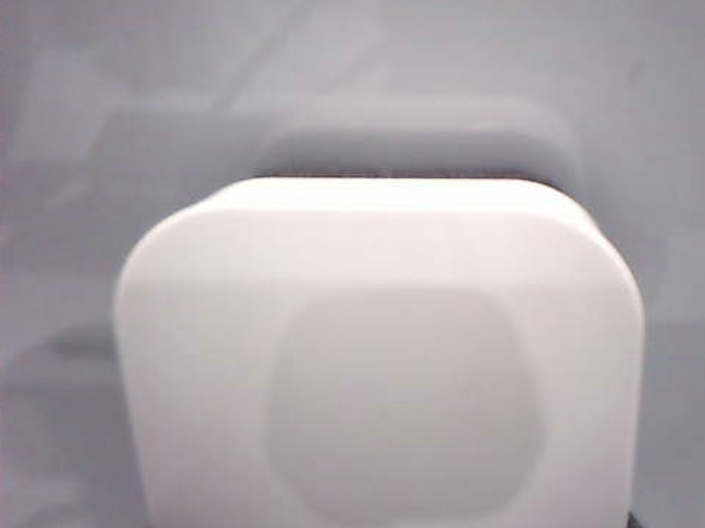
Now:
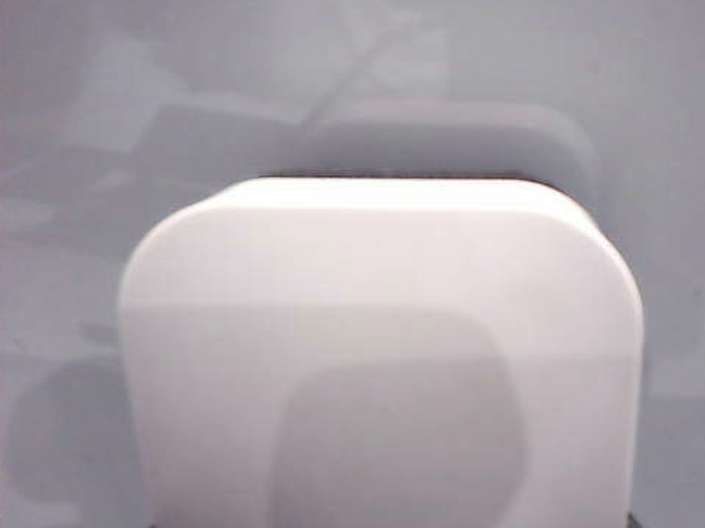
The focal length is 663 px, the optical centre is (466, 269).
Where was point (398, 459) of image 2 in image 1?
[285, 522]
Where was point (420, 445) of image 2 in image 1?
[304, 505]
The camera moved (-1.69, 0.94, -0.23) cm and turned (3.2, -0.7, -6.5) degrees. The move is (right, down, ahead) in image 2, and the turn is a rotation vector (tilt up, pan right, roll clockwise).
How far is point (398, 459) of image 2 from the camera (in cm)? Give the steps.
In image 1: (285, 522)
Lens distortion: small
With the camera's turn undone = (285, 522) rotated by (-3.2, 0.7, 6.5) degrees = (260, 542)
Disparity in x = 260 - 398 = -138 px
Pixels from centre = 260 - 466 = -206 px
Depth = (focal length * move right - pixels from centre * move ahead) / disparity = (663 * (-1.69) - (-206) * (-0.23)) / (-138) = (-1120.47 - 47.38) / (-138) = -1167.85 / (-138) = 8.5 cm
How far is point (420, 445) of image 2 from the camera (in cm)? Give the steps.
In image 1: (304, 505)
Lens distortion: small
With the camera's turn undone = (304, 505) rotated by (-3.2, 0.7, 6.5) degrees = (281, 527)
Disparity in x = 281 - 420 = -139 px
Pixels from centre = 281 - 466 = -185 px
Depth = (focal length * move right - pixels from centre * move ahead) / disparity = (663 * (-1.69) - (-185) * (-0.23)) / (-139) = (-1120.47 - 42.55) / (-139) = -1163.02 / (-139) = 8.4 cm
